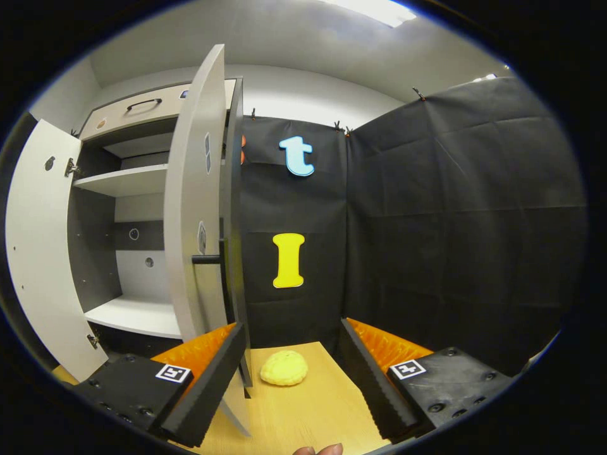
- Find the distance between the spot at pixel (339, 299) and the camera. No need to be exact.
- Maybe 45 in.
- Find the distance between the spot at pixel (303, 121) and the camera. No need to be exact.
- Maybe 46 in.
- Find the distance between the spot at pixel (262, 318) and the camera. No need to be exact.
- Maybe 39 in.
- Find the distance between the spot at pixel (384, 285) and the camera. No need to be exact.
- Maybe 35 in.
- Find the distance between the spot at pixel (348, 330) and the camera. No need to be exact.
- Maybe 5 in.
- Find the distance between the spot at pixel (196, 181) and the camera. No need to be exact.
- Maybe 8 in.
